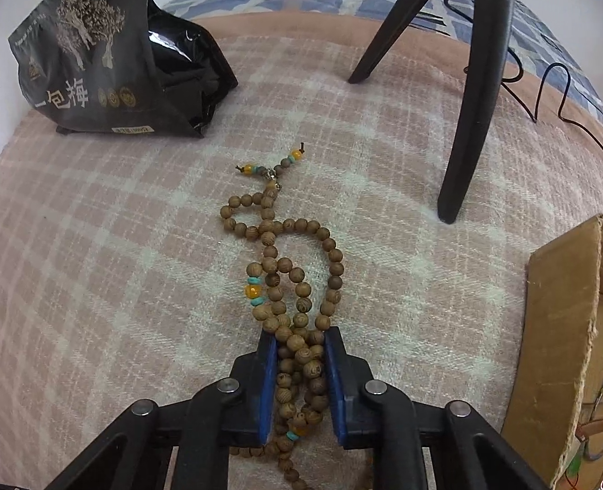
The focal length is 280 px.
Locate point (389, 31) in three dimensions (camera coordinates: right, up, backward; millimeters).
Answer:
(58, 141, -138)

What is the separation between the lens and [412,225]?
0.143 m

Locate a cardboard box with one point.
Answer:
(568, 331)

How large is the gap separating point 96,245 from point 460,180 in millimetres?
224

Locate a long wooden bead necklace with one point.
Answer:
(276, 271)

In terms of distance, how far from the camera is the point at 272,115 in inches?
7.01

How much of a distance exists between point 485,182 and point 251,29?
0.276m

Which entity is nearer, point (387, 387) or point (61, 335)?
point (387, 387)

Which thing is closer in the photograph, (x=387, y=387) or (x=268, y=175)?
(x=387, y=387)

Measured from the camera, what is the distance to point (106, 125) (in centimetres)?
17.4

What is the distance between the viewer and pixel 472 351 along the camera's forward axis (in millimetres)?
113

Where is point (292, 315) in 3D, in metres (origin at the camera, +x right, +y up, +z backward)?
(-0.004, -0.033, -0.126)

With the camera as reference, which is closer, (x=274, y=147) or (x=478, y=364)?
(x=478, y=364)

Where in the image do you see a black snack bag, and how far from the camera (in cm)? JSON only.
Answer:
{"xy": [112, 66], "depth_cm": 12.3}

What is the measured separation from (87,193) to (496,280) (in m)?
0.280

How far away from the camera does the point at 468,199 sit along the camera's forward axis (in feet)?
0.485

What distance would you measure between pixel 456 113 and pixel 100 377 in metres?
0.301

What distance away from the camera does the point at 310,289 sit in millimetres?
126

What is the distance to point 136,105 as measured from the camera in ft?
0.479

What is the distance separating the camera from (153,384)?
0.380ft
